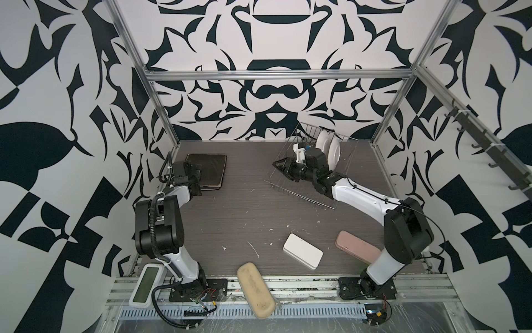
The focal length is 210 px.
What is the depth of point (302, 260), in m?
0.78
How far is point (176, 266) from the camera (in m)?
0.56
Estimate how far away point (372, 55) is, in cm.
91.5
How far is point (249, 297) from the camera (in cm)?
71.0
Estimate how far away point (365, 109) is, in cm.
113.2
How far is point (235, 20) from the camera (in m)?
0.81
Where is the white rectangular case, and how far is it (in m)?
(306, 254), 0.792 m
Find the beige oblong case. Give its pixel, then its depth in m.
(259, 296), 0.707 m
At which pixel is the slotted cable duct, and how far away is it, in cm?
(353, 309), 71.9 cm
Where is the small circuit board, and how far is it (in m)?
(376, 313), 0.713 m
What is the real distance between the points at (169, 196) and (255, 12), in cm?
72.5
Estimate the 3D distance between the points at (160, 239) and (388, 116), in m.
1.19
